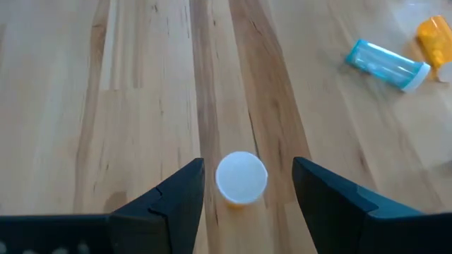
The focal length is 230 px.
- Does reaching the yellow bottle at pixel x=433, y=29 mean moving the hand left or right?
- In the photo, the yellow bottle at pixel x=433, y=29 is found to the right of the gripper.
- How far are the tips of the gripper jaws from the white cap at pixel x=241, y=175? No need to be exact.
- The Euclidean distance from the gripper fingertips to the white cap at pixel x=241, y=175 is 1 cm.
- Estimate depth: the yellow bottle at pixel x=433, y=29. No need to be exact.
- Along the camera's viewing axis, the yellow bottle at pixel x=433, y=29 is 22 cm out.
